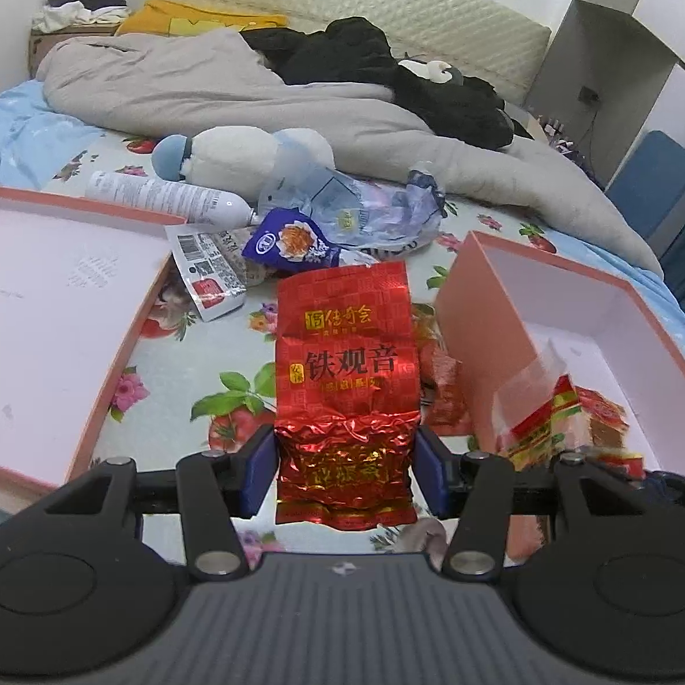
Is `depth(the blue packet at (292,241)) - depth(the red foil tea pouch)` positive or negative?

positive

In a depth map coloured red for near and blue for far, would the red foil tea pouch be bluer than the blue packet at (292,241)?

no

